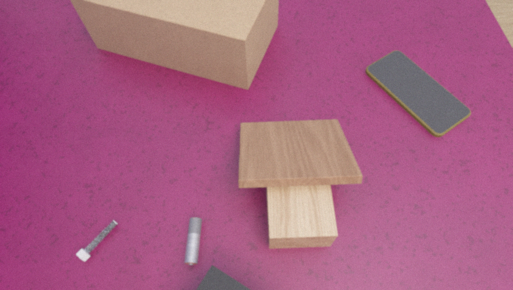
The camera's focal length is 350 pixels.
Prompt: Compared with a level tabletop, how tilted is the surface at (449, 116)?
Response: About 0°.

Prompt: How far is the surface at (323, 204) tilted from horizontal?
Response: About 0°.

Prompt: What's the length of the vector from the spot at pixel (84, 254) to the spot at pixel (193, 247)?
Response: About 12.0 cm.

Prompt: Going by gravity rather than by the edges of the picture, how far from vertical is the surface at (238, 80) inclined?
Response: About 0°.

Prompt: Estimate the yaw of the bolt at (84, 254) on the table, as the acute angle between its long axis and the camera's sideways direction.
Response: About 52°.

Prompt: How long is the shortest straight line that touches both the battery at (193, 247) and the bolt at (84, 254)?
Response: About 8.3 cm.

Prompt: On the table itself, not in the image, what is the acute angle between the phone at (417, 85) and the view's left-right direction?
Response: About 56°.

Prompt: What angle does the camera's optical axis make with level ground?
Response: About 61°.

